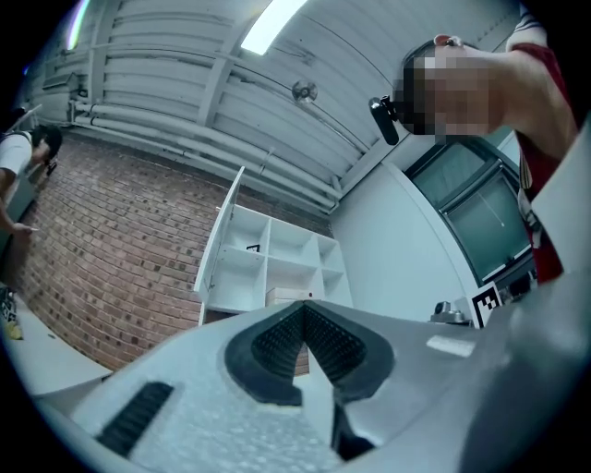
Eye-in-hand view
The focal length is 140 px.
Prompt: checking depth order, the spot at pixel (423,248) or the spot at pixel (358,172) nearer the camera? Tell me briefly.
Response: The spot at pixel (423,248), it seems.

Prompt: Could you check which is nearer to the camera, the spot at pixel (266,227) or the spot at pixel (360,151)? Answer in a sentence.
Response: It's the spot at pixel (266,227).

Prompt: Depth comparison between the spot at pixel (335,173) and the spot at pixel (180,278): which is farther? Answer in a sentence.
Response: The spot at pixel (335,173) is further away.

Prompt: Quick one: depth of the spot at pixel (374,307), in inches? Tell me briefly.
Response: About 42.2 inches from the camera.

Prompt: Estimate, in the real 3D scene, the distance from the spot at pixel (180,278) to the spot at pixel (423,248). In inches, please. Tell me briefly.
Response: Straight line: 68.9 inches.

